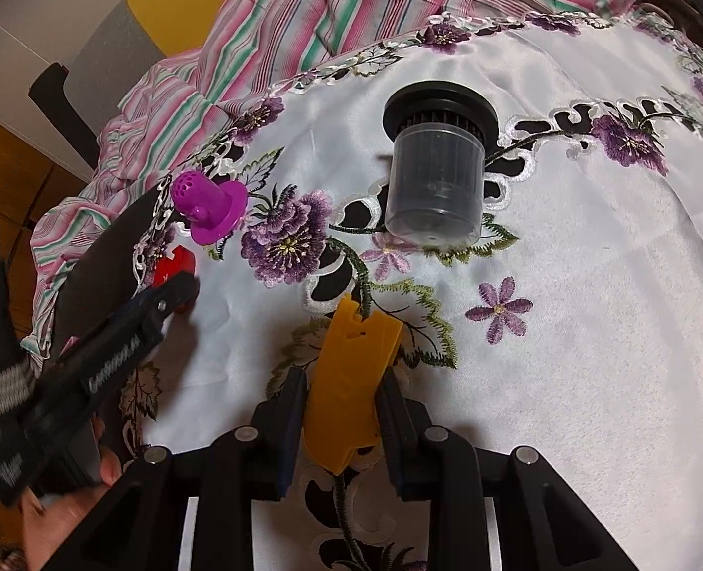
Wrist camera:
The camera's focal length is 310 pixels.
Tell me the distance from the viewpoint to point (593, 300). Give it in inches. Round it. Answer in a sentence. Looking through the camera, point (593, 300) is about 4 in away.
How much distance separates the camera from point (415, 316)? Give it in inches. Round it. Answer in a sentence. Point (415, 316) has a depth from the camera of 5 in.
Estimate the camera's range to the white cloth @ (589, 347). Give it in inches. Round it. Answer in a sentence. The white cloth @ (589, 347) has a depth from the camera of 4 in.
